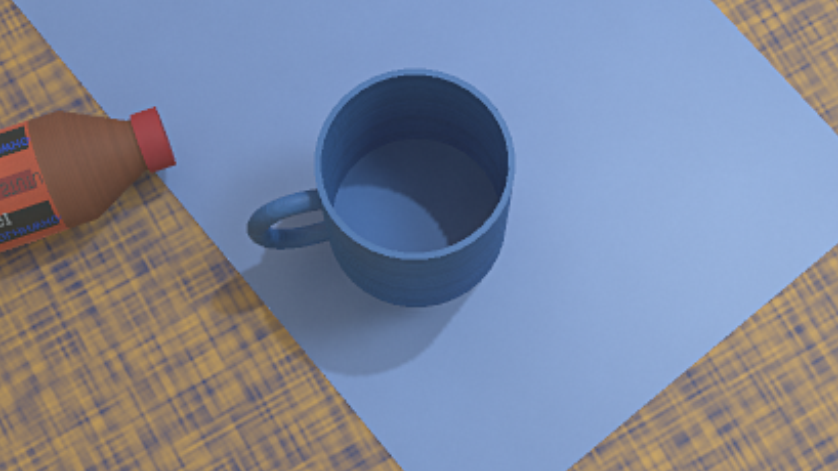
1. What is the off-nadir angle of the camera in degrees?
17
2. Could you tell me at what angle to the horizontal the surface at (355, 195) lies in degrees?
0
